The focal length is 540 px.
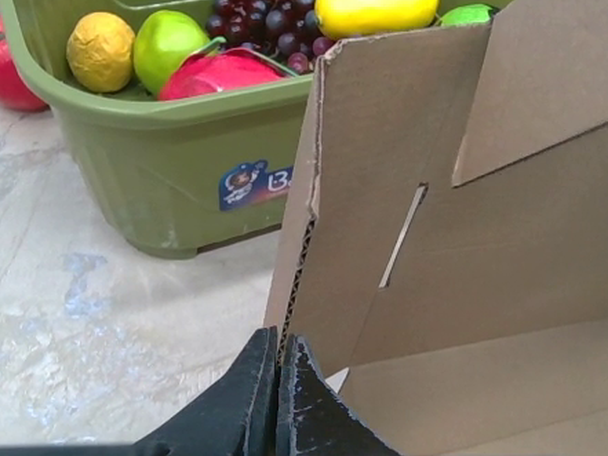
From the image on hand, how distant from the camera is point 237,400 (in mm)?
94

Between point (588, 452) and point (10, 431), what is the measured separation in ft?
1.17

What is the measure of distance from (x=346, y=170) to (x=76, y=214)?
0.32 metres

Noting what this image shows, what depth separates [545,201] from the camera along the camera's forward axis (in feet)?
0.75

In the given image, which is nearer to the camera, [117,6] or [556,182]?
[556,182]

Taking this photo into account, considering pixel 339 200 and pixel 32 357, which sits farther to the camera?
pixel 32 357

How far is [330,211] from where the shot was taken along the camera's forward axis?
18.0 centimetres

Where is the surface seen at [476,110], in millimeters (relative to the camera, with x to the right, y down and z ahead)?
(54, -37, 170)

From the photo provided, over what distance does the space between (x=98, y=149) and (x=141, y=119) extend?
49mm

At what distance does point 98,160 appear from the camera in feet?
1.03

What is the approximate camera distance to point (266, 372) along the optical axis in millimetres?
111

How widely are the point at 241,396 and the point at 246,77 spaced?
1.007 ft

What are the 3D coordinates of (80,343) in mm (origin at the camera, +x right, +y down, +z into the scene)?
(-153, 79, 364)

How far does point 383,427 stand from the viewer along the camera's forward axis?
28.7 cm

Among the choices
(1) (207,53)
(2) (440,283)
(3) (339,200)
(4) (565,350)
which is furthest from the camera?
(1) (207,53)

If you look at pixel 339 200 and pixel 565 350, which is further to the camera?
pixel 565 350

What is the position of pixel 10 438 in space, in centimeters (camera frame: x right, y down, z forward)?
(-18.0, 12.9, 32.3)

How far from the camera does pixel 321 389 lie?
100 mm

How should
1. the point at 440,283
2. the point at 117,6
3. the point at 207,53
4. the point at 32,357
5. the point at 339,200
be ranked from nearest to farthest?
1. the point at 339,200
2. the point at 440,283
3. the point at 32,357
4. the point at 207,53
5. the point at 117,6

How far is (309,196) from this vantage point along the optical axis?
13.8cm

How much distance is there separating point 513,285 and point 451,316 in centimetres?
3.5

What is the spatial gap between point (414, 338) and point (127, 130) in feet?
0.60

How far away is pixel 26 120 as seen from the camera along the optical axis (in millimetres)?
485
